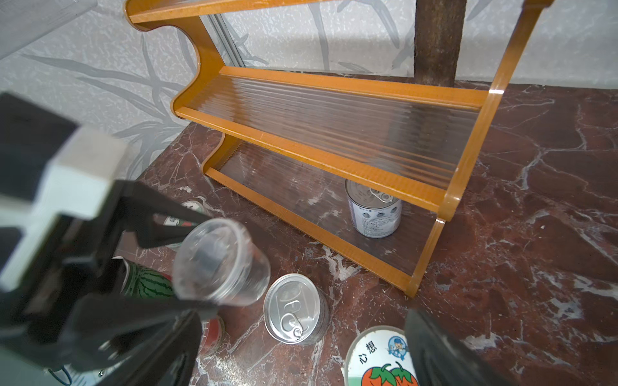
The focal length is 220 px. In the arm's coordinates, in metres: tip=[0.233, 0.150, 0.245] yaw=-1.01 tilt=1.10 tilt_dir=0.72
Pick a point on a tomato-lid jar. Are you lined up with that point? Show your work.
Tomato-lid jar: at (378, 361)
Where the gripper would land if lowered vertically: (349, 341)
Error right in the picture ≈ 0.025 m
Error up in the picture ≈ -0.015 m
Picture right, in the arm's axes = (cos(yaw), sin(yaw)) = (cos(-1.01), sin(-1.01)) = (0.532, -0.847)
Picture up, in the arm's axes = (-sin(yaw), cos(yaw)) = (0.847, 0.532)
Move = error right · picture right + error up · picture up = 0.025 · (0.532, -0.847) + (-0.015) · (0.847, 0.532) = (0.001, -0.029) m
Goal = tip + move = (0.233, 0.150) + (0.001, -0.029) = (0.234, 0.121) m
Distance to move = √(0.001² + (-0.029)²) = 0.029 m
Lined up (within 0.02 m)? 0.029 ≥ 0.02, so no
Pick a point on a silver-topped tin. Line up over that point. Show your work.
Silver-topped tin: at (294, 309)
Where the gripper would land if lowered vertically: (349, 341)
Error right in the picture ≈ -0.067 m
Error up in the picture ≈ 0.034 m
Picture right, in the arm's axes = (cos(yaw), sin(yaw)) = (cos(-1.01), sin(-1.01)) = (0.532, -0.847)
Picture up, in the arm's axes = (-sin(yaw), cos(yaw)) = (0.847, 0.532)
Move = error right · picture right + error up · picture up = -0.067 · (0.532, -0.847) + 0.034 · (0.847, 0.532) = (-0.007, 0.075) m
Goal = tip + move = (0.233, 0.150) + (-0.007, 0.075) = (0.226, 0.225) m
Distance to move = √((-0.007)² + 0.075²) = 0.075 m
Lined up already (within 0.02 m)? 0.075 ≥ 0.02, so no
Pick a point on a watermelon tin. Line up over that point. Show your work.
Watermelon tin: at (147, 283)
Where the gripper would land if lowered vertically: (349, 341)
Error right in the picture ≈ -0.293 m
Error up in the picture ≈ 0.071 m
Picture right, in the arm's axes = (cos(yaw), sin(yaw)) = (cos(-1.01), sin(-1.01)) = (0.532, -0.847)
Picture up, in the arm's axes = (-sin(yaw), cos(yaw)) = (0.847, 0.532)
Move = error right · picture right + error up · picture up = -0.293 · (0.532, -0.847) + 0.071 · (0.847, 0.532) = (-0.096, 0.286) m
Goal = tip + move = (0.233, 0.150) + (-0.096, 0.286) = (0.137, 0.436) m
Distance to move = √((-0.096)² + 0.286²) = 0.302 m
Lined up already (within 0.02 m)? 0.302 ≥ 0.02, so no
